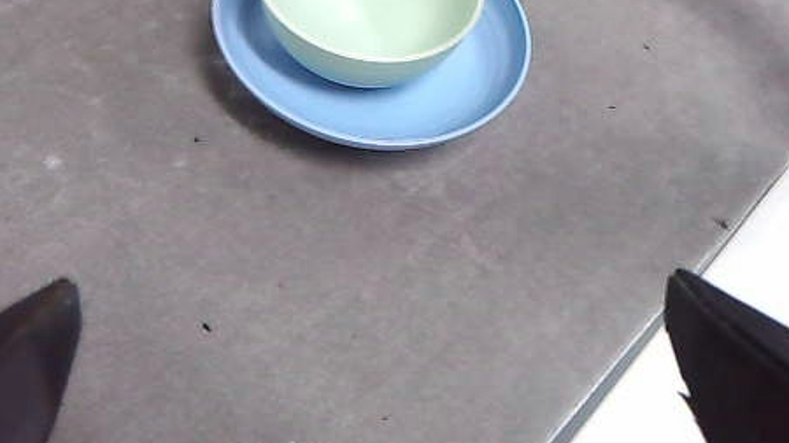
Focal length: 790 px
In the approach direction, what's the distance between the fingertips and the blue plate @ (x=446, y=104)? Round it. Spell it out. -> Thirty-eight centimetres.
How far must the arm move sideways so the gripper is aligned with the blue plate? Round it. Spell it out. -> Right: four centimetres.
